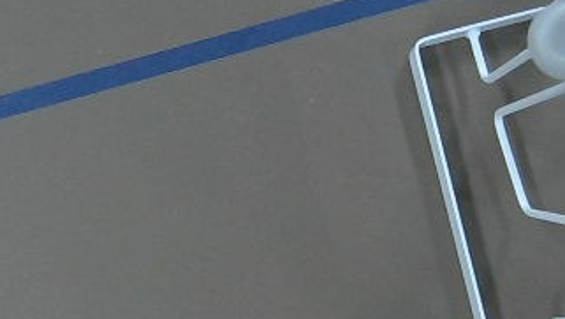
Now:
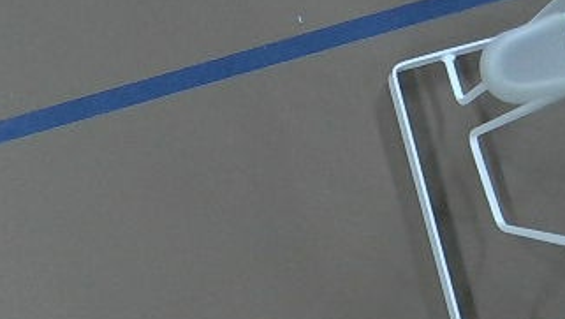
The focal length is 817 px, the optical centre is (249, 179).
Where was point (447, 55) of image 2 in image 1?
[472, 31]
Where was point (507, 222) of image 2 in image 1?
[533, 207]
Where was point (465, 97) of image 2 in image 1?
[490, 76]
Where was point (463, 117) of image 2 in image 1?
[488, 96]
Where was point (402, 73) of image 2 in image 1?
[424, 49]
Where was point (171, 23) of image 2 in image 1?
out of view
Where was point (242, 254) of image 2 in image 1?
[254, 237]
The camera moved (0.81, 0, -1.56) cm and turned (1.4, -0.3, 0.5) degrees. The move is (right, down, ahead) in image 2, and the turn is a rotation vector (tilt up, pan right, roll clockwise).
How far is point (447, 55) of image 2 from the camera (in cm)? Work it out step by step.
In image 1: (472, 31)
Lens distortion: small
Without the rotation = (472, 31) rotated by (-1.4, 0.3, -0.5) degrees = (474, 49)
Shift in x = 474 - 447 = 27 px
Pixels from centre = 474 - 249 = 225 px
Depth = (focal length × move right - pixels from centre × move ahead) / shift = (817 × 0.81 - 225 × (-1.56)) / 27 = (661.77 - (-351)) / 27 = 1012.77 / 27 = 37.5 cm
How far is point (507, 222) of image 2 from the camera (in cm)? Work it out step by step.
In image 1: (533, 207)
Lens distortion: small
Without the rotation = (533, 207) rotated by (-1.4, 0.3, -0.5) degrees = (538, 225)
Shift in x = 538 - 507 = 31 px
Pixels from centre = 538 - 249 = 289 px
Depth = (focal length × move right - pixels from centre × move ahead) / shift = (817 × 0.81 - 289 × (-1.56)) / 31 = (661.77 - (-450.84)) / 31 = 1112.61 / 31 = 35.9 cm
